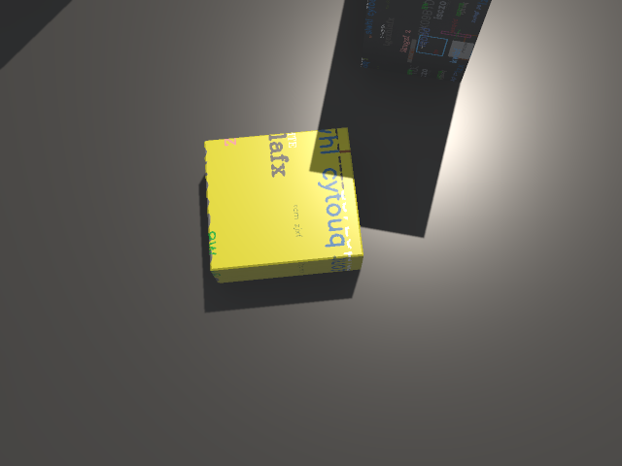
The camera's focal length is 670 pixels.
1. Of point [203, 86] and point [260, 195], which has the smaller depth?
Point [260, 195]
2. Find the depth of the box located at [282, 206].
~33.8 centimeters
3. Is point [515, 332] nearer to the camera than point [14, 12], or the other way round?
Point [515, 332]
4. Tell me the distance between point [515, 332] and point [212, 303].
~15.8 centimeters
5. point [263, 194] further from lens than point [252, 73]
No
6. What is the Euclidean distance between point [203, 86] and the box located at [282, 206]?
~10.2 centimeters
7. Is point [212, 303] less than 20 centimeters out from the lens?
No
